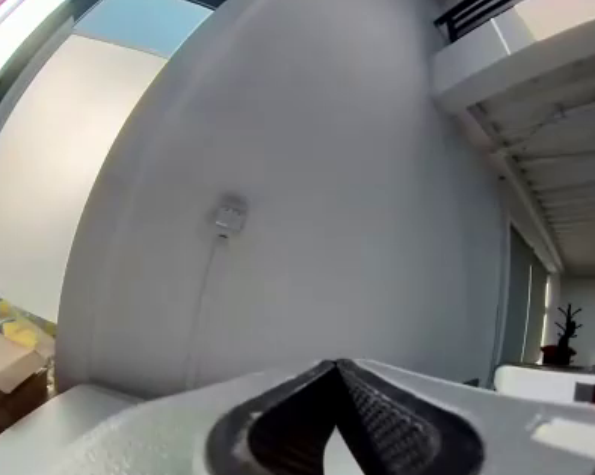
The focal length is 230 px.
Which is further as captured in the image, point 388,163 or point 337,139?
point 388,163

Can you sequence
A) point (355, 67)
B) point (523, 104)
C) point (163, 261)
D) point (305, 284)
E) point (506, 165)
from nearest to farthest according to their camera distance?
1. point (163, 261)
2. point (305, 284)
3. point (355, 67)
4. point (523, 104)
5. point (506, 165)

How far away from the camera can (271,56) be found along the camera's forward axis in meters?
0.738

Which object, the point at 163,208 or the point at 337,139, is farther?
the point at 337,139

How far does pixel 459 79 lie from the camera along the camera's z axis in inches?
37.53

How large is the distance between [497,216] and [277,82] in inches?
71.74

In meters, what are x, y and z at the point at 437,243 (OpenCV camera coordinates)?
(0.682, 0.024, 0.984)

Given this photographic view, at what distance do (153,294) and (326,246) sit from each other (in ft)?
1.728

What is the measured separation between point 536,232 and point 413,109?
2.755 meters

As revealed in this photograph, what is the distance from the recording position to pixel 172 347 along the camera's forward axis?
1.756 ft

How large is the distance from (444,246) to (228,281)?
1019mm

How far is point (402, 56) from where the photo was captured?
1.078 meters

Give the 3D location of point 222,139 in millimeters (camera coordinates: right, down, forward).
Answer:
(-228, -292, 655)

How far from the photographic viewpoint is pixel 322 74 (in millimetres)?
821

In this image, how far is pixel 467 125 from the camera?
122.8 centimetres

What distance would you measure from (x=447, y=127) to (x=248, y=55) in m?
1.213

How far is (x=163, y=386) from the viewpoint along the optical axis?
0.502 m

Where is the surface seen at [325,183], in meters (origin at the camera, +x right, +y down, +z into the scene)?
(0.094, -0.189, 0.773)

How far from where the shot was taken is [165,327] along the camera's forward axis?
53.7cm

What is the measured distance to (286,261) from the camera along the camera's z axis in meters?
0.691

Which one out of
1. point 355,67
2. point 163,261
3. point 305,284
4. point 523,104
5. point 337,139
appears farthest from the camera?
point 523,104

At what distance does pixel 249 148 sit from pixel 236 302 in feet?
1.500

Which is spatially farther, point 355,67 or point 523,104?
point 523,104
